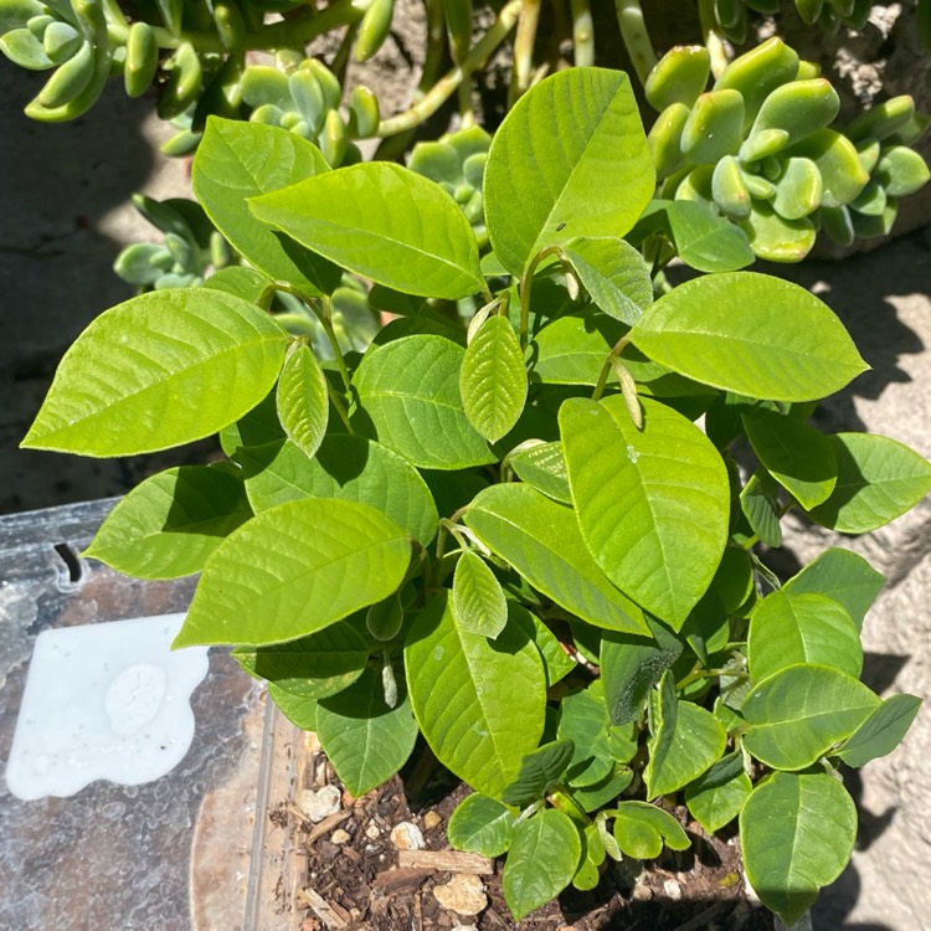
> Jaw opening for the small pebble located at (462,894)?
roughly 1.5 cm
> Edge to edge, how wide is the broad green leaf located at (159,375)?
roughly 4.2 cm
> hey which is further back, the small pebble located at (462,894) or the broad green leaf located at (159,375)
the small pebble
